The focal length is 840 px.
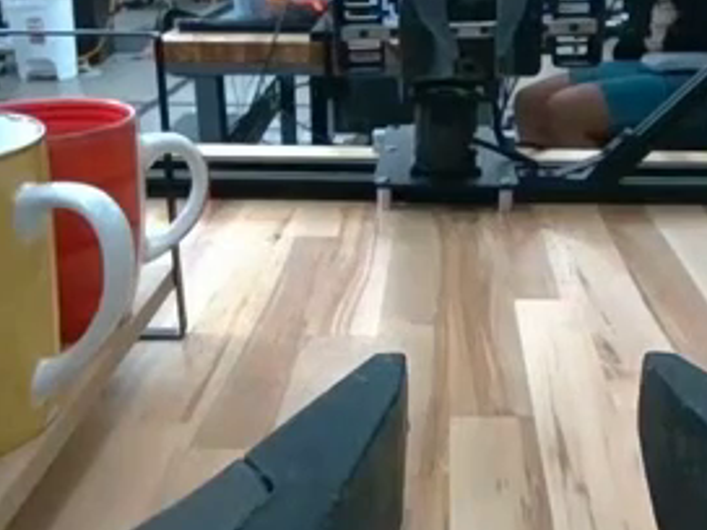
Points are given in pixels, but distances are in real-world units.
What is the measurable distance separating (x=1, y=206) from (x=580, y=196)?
1.807 feet

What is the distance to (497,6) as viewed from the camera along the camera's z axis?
1.786 ft

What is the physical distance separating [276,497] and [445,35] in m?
0.507

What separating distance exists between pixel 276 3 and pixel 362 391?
1987 mm

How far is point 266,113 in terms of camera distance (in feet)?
8.033

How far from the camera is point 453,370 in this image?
481 mm

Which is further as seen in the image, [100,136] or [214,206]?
[214,206]

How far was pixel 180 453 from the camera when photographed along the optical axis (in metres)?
0.418

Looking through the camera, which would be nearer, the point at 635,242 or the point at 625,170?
the point at 635,242

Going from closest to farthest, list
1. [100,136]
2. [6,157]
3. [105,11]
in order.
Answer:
1. [6,157]
2. [100,136]
3. [105,11]

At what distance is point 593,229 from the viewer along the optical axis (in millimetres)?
684

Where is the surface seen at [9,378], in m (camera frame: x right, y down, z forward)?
(-0.127, 0.042, 0.333)

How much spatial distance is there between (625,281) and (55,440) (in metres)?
0.392

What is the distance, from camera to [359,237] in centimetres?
67.8

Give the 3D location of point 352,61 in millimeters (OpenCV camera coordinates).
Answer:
(1, -142, 587)

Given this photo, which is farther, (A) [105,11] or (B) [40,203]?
(A) [105,11]

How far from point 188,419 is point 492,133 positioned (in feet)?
1.619

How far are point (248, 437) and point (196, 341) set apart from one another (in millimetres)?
113

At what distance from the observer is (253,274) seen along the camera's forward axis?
616 mm

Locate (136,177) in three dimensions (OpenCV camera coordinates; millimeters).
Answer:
(-102, -42, 416)

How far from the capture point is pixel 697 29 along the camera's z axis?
2020 mm

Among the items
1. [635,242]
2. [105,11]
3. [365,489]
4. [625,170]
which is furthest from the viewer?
[105,11]

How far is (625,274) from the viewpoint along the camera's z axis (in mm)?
596
